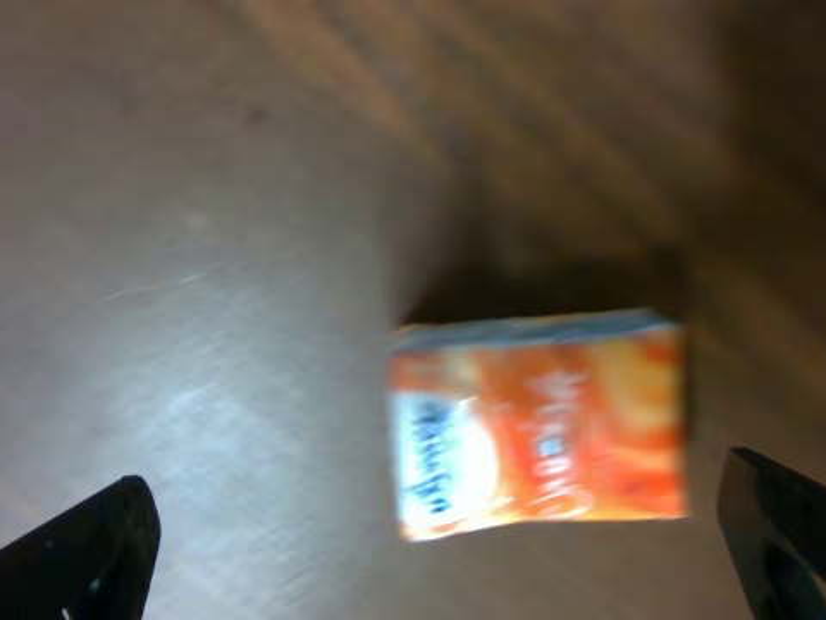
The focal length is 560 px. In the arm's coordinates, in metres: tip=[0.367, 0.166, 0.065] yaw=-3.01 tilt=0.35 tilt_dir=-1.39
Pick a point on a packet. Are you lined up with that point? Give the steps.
Packet: pixel (536, 421)
Going straight down, the gripper lands at: (425, 435)
Gap right in the image ≈ 0.028 m
Gap up in the image ≈ 0.003 m
Image right, in the arm's axes = (cos(yaw), sin(yaw)) = (cos(-3.01), sin(-3.01)) = (-0.991, -0.131)
Image up, in the arm's axes = (-sin(yaw), cos(yaw)) = (0.131, -0.991)
Move = gap right × image right + gap up × image up = 0.028 × (-0.991, -0.131) + 0.003 × (0.131, -0.991) = (-0.027, -0.007) m
Target = tip + move = (0.367, 0.166) + (-0.027, -0.007) = (0.340, 0.159) m
Distance to move = √((-0.027)² + (-0.007)²) = 0.028 m
Lined up (within 0.02 m)? 0.028 ≥ 0.02, so no
